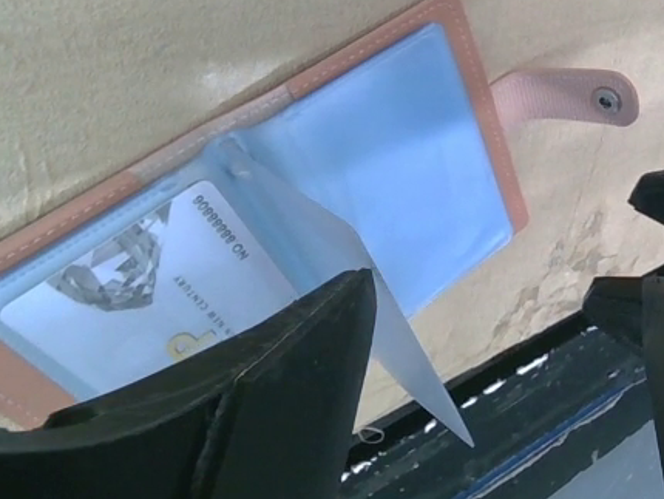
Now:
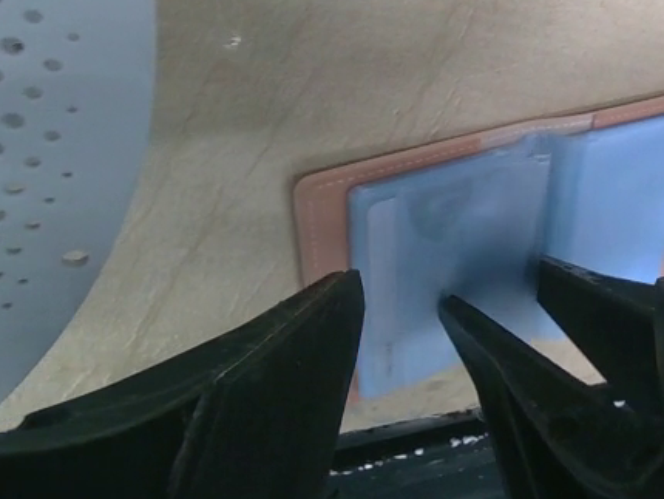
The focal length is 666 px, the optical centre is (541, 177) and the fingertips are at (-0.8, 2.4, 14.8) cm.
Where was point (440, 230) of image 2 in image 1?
[143, 292]
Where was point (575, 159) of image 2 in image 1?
[288, 148]
